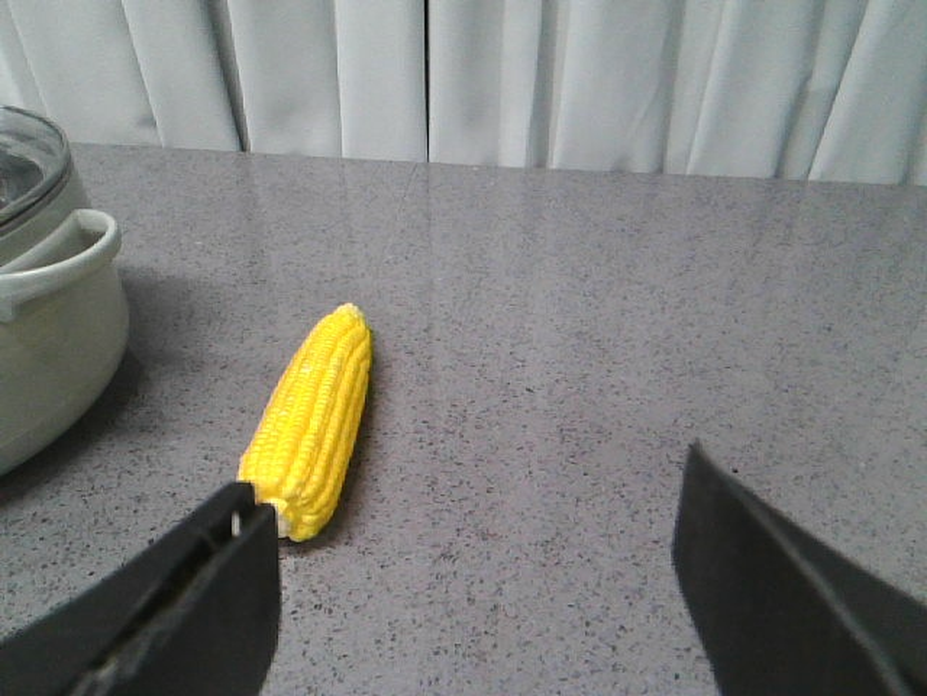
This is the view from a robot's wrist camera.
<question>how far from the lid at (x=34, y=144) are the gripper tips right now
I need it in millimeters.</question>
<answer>421 millimeters</answer>
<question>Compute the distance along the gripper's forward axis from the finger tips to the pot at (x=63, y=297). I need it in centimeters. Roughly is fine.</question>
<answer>24 centimeters</answer>
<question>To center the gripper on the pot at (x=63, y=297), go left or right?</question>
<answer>left</answer>
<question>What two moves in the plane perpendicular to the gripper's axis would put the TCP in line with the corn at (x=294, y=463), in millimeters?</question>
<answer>left by 81 millimeters, down by 103 millimeters</answer>
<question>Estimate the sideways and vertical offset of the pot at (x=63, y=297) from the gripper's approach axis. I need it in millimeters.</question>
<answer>left by 200 millimeters, down by 38 millimeters</answer>
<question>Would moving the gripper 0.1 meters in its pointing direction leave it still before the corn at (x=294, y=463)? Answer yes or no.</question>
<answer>yes</answer>
